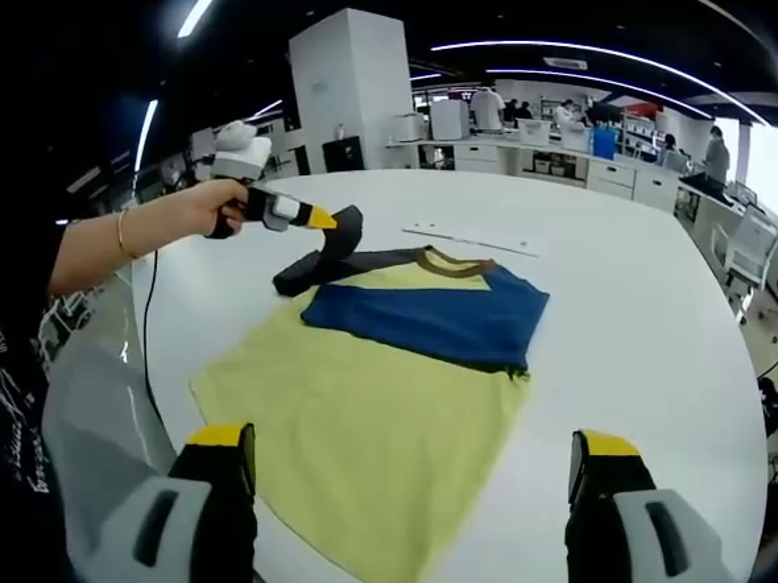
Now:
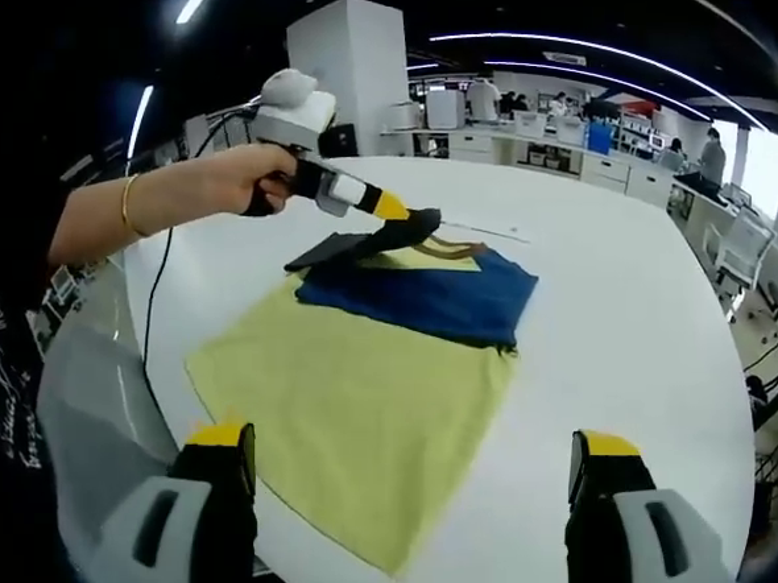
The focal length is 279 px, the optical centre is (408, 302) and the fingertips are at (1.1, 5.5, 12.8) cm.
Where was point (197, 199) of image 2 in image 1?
[176, 225]
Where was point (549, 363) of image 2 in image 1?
[561, 385]
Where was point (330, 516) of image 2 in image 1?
[335, 541]
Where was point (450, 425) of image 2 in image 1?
[460, 450]
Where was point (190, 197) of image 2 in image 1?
[171, 223]
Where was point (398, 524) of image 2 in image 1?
[406, 550]
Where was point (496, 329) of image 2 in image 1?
[506, 351]
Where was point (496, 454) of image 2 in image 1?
[508, 480]
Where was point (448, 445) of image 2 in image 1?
[458, 470]
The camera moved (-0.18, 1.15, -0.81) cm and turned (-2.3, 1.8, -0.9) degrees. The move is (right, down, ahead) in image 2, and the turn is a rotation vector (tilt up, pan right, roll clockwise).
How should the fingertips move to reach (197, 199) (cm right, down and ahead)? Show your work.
In image 1: (176, 225)
Lens distortion: too large to triangulate
Depth ≈ 15.5 cm
Right of the camera ≈ -15.9 cm
Down from the camera ≈ -7.7 cm
Offset = (right, down, depth) − fingertips = (-15.9, -7.7, 15.5) − (1.1, 5.5, 12.8) = (-17.0, -13.2, 2.7) cm
Would the fingertips close on that exact spot? no
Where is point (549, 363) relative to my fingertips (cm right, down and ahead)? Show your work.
In image 1: (561, 385)
Lens distortion: too large to triangulate
Depth ≈ 25.9 cm
Right of the camera ≈ 14.7 cm
Down from the camera ≈ 6.4 cm
Offset = (right, down, depth) − fingertips = (14.7, 6.4, 25.9) − (1.1, 5.5, 12.8) = (13.6, 0.9, 13.1) cm
Would the fingertips close on that exact spot? no
